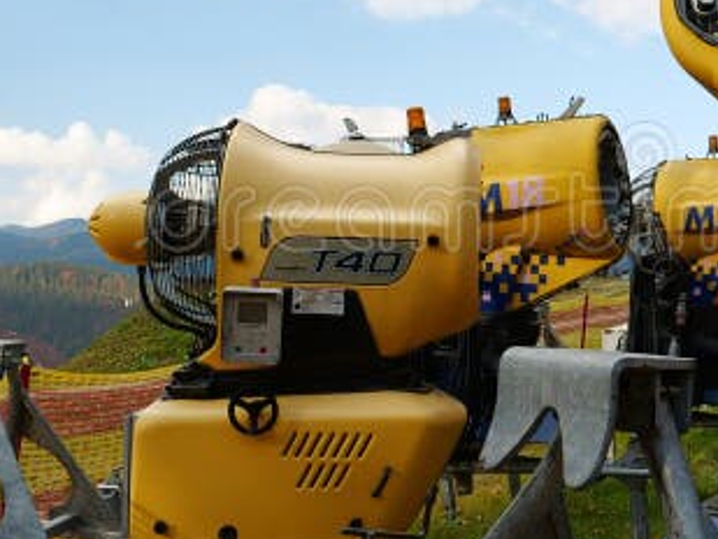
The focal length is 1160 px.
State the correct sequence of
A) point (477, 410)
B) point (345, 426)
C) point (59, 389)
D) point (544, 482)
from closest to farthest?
1. point (544, 482)
2. point (345, 426)
3. point (477, 410)
4. point (59, 389)

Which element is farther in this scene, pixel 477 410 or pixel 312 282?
pixel 477 410

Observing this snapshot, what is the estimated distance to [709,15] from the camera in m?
2.70

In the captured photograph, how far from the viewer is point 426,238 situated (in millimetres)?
4824

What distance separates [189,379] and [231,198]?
0.77m

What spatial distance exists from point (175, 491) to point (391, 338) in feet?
3.43

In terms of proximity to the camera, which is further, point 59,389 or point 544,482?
point 59,389

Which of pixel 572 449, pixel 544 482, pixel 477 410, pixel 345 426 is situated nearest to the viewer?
pixel 572 449

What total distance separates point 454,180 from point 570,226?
135cm

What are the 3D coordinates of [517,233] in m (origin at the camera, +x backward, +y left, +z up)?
(-6.07, -0.84, 0.19)

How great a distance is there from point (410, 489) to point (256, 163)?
4.82 ft

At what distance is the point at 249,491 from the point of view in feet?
15.7

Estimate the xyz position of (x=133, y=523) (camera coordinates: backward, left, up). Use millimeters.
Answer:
(-4925, 891, -1017)

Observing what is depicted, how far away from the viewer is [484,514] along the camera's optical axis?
33.5 ft

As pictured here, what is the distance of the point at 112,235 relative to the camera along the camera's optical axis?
5.31 meters

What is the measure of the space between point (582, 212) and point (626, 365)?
166 inches

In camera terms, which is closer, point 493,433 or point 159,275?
point 493,433

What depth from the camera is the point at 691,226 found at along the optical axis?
31.6ft

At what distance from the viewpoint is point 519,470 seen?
6.79 metres

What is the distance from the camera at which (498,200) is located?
20.0ft

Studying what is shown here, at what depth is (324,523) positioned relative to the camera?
4751 mm

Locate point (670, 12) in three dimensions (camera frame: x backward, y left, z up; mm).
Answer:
(-2744, -761, 628)

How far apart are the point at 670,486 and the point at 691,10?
1342mm
